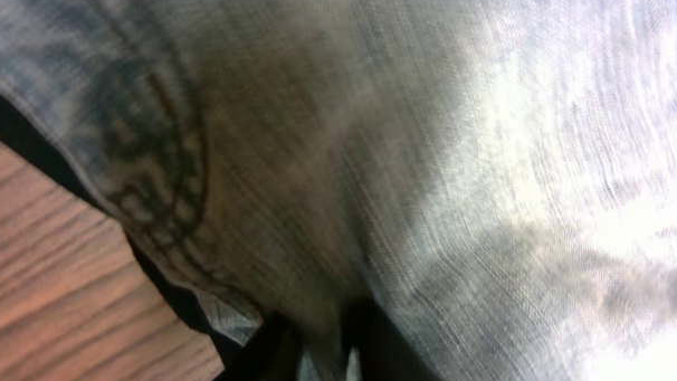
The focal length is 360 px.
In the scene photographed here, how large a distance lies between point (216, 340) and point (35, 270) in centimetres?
6.2

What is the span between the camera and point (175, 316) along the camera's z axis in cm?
12.6

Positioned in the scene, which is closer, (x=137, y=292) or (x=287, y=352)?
(x=287, y=352)

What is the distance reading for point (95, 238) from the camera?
0.11 m

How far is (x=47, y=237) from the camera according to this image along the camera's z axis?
0.11 m

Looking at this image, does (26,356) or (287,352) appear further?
(26,356)

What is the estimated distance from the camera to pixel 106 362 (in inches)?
4.81

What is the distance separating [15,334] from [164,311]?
4.4 centimetres

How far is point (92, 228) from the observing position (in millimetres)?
112

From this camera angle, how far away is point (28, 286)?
0.361 feet

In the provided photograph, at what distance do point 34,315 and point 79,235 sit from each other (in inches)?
1.19

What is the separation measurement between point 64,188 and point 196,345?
6.9 centimetres

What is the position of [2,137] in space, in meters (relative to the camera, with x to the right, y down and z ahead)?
(-0.096, -0.015, 0.099)

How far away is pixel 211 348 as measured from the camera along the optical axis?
0.435 feet

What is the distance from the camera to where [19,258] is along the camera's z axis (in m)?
0.11

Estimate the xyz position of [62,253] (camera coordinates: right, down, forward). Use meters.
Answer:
(-0.087, 0.020, 0.111)

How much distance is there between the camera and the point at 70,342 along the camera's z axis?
11.7 cm

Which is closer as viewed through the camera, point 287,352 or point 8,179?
point 287,352

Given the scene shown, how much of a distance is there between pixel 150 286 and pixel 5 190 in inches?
2.00

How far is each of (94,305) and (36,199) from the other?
39 mm

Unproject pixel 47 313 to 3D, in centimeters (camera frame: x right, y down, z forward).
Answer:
(-9.4, 4.0, 11.3)
